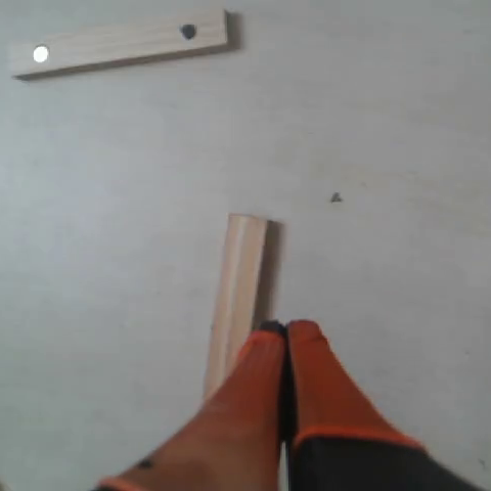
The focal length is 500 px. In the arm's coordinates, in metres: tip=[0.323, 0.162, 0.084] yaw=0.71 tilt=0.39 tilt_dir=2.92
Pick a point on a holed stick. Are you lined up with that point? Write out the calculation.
Holed stick: pixel (119, 45)
Going straight down, the gripper lands at: (339, 289)
Error right in the picture: about -0.107 m
Error up in the picture: about 0.108 m
Picture right, in the arm's axes = (cos(yaw), sin(yaw)) = (cos(0.71), sin(0.71)) = (0.758, 0.652)
Picture up, in the arm's axes = (-sin(yaw), cos(yaw)) = (-0.652, 0.758)
Move = error right * picture right + error up * picture up = -0.107 * (0.758, 0.652) + 0.108 * (-0.652, 0.758) = (-0.152, 0.012) m
New position = tip + move = (0.323, 0.162) + (-0.152, 0.012) = (0.171, 0.174) m
Length of the move = sqrt((-0.152)^2 + 0.012^2) = 0.152 m
Lined up (within 0.02 m)? 0.152 >= 0.02, so no
